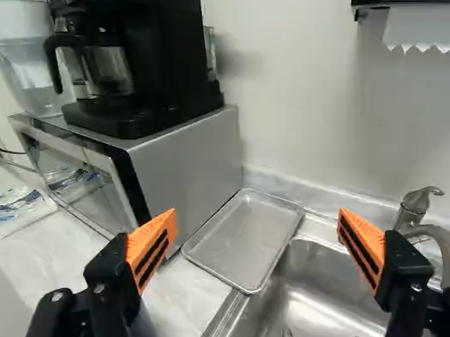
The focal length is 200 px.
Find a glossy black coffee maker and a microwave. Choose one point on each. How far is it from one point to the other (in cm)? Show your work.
Glossy black coffee maker: pixel (130, 45), depth ≈ 40.4 cm
Microwave: pixel (115, 183), depth ≈ 35.3 cm
Gap across the image ≈ 27.3 cm
Depth gap = 40.4 − 35.3 = 5.1 cm
Distance = √(gap across the image² + depth gap²) = √(27.3² + 5.1²) = 27.8 cm
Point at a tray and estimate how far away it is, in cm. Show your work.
Location: (241, 243)
Edge pixels: (213, 215), (280, 254)
Span in the image = √((280 − 213)² + (254 − 215)²) = 78 px
True span ≈ 22.7 cm
Depth = focal length × true span / span in the image = 200 × 22.7 / 78 = 58.2 cm
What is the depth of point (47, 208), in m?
0.656
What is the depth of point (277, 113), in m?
0.620
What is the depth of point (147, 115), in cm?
39.1
